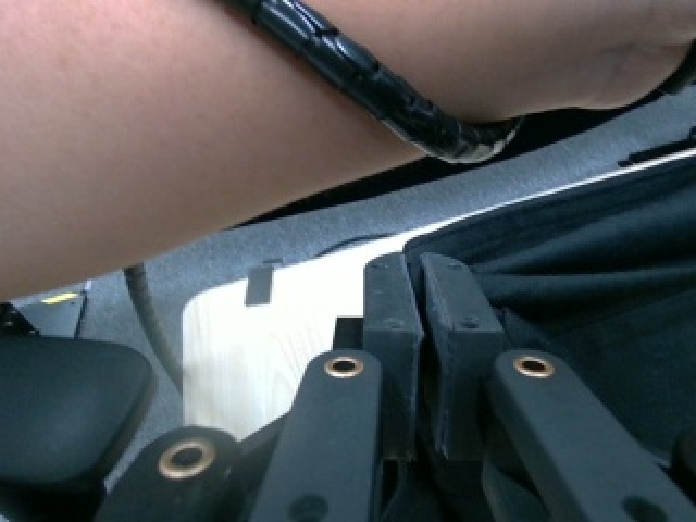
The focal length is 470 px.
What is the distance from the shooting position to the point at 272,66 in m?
0.114

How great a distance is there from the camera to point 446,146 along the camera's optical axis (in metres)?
0.120

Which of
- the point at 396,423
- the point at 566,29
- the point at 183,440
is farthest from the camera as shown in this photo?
the point at 566,29

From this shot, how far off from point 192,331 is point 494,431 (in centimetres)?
35.2

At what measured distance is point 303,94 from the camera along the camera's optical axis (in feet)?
0.383

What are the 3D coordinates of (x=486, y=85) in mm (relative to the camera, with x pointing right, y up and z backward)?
(36, 45, -120)

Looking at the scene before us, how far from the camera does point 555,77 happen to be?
0.409 ft

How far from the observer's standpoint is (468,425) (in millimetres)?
79

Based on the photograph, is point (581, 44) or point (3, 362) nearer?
point (581, 44)

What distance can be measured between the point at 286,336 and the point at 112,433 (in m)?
0.138

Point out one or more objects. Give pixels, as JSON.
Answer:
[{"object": "garment", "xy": [673, 272]}]

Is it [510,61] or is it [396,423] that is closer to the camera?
[396,423]

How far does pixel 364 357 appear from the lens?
74mm

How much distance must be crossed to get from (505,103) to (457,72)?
0.020 metres

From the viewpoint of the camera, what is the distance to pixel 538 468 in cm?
5.5

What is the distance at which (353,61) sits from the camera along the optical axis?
10.3 centimetres

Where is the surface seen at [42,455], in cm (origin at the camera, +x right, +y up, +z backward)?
(-16.2, -10.3, -25.7)

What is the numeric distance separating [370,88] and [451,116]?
0.027m
